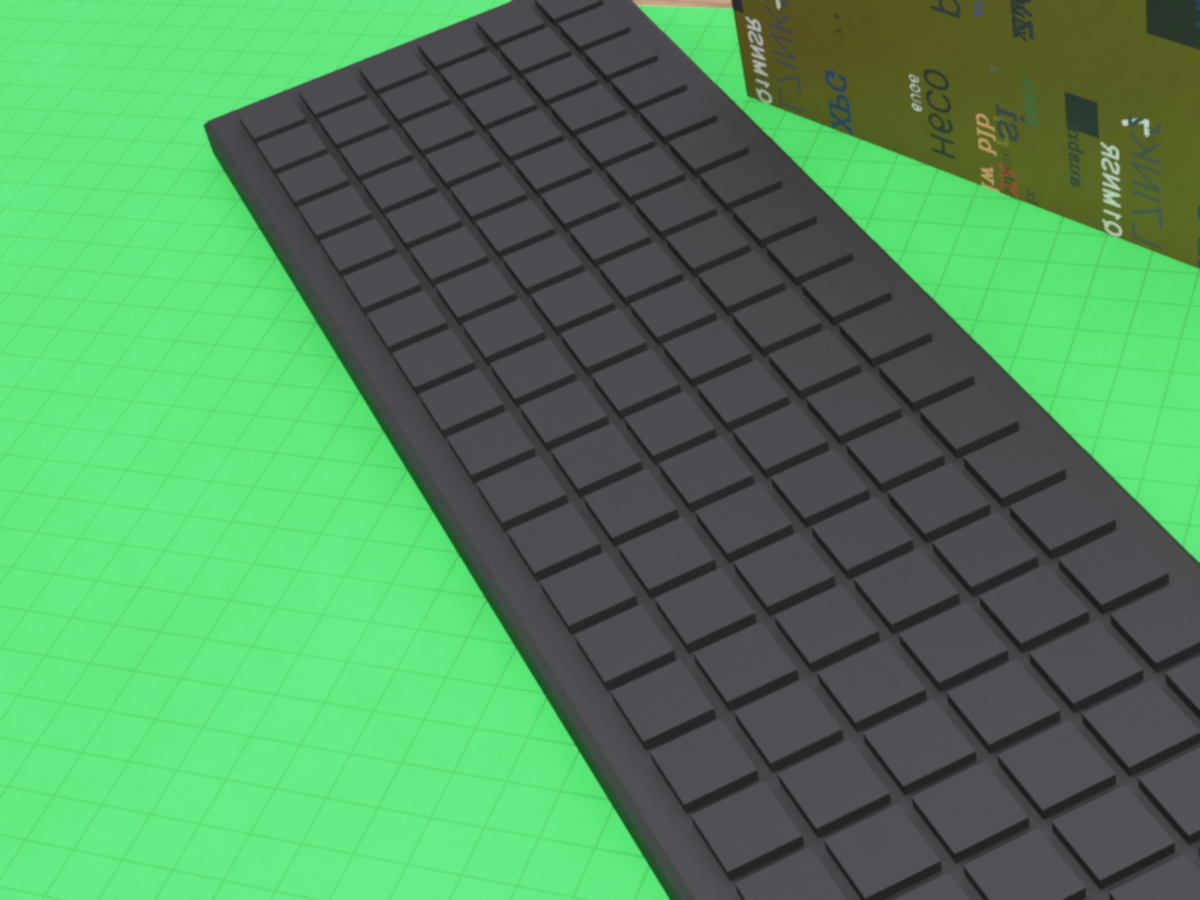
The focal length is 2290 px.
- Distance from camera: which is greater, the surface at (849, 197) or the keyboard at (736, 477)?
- The surface at (849, 197), it's more distant.
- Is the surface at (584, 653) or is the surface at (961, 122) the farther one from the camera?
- It's the surface at (961, 122).
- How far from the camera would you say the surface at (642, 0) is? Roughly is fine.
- Depth: 2014 millimetres.
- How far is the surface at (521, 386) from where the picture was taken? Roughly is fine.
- I'd say 548 millimetres.
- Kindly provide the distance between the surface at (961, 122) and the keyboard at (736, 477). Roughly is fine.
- Estimated: 137 millimetres.
